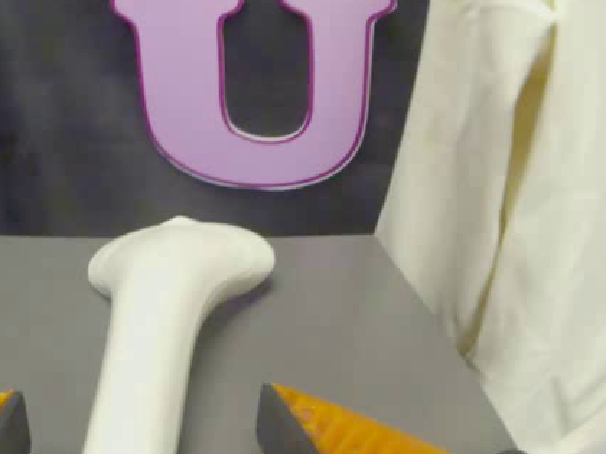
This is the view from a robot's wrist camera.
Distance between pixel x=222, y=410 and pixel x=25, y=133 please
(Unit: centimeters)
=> roughly 47.4 centimeters
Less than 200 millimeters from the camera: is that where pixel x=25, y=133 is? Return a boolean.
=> false
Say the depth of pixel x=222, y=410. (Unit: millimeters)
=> roughly 186 millimeters
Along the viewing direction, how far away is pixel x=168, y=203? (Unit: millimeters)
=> roughly 576 millimeters
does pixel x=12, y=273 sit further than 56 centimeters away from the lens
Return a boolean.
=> false
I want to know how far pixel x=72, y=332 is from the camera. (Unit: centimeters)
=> roughly 22.1 centimeters
